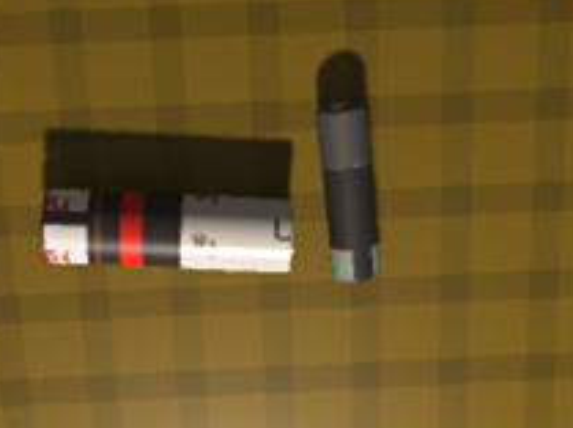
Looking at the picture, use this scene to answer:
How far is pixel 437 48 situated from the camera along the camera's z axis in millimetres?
325

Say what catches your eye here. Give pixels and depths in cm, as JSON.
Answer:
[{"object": "battery", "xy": [165, 231], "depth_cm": 31.4}]

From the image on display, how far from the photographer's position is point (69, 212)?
31.4cm

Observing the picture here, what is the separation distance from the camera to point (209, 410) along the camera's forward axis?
1.152 feet

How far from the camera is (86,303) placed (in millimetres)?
340

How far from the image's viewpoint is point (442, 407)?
0.35 meters
